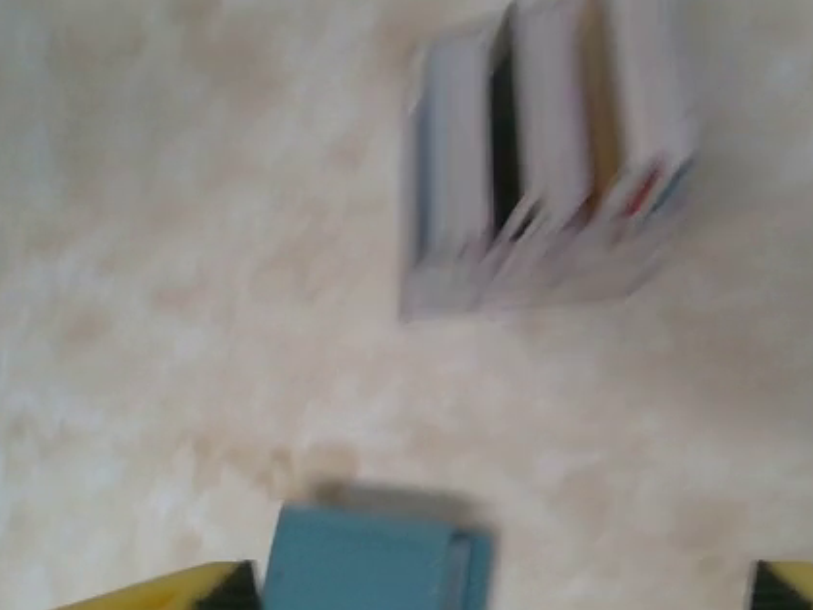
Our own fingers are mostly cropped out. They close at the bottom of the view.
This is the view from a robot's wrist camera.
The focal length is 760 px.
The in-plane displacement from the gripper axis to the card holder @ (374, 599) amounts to 4 centimeters left and 13 centimeters down.
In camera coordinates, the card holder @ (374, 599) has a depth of 26 centimeters.
